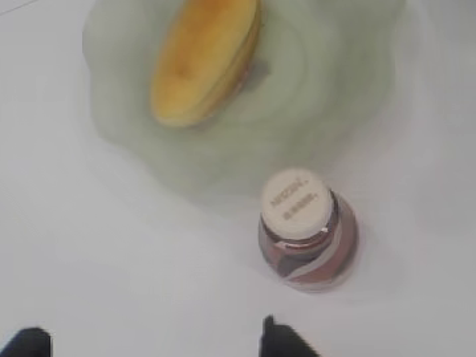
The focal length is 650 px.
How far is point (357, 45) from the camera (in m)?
0.445
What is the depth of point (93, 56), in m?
0.475
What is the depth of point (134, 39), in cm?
49.0
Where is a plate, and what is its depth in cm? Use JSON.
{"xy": [116, 52], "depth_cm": 48.2}
